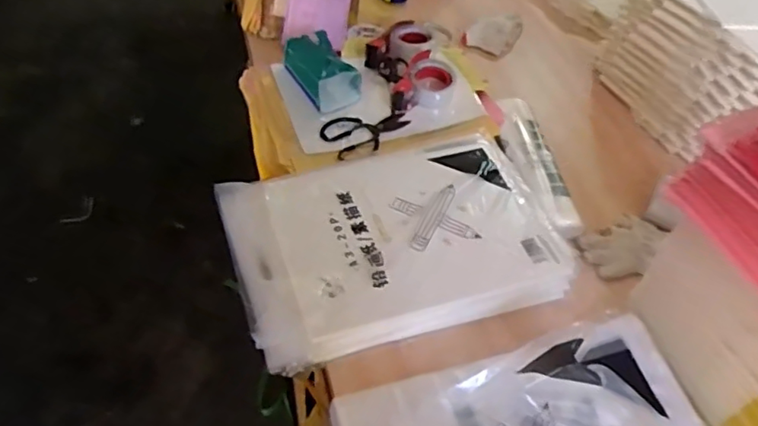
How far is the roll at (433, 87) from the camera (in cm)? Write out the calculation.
Opposite edges: (432, 59), (432, 109)
True size across the line of sight ≈ 9.8 cm
Size in the image = 109 - 59 = 50 px
Focal length ≈ 600 px
Distance from the camera = focal length × true size / size in the image = 600 × 9.8 / 50 = 117.6 cm
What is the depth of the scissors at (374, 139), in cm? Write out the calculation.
Opposite edges: (320, 137), (403, 114)
True size across the line of sight ≈ 16.1 cm
Size in the image = √((403 - 320)² + (137 - 114)²) = 86 px
Distance from the camera = focal length × true size / size in the image = 600 × 16.1 / 86 = 112.3 cm
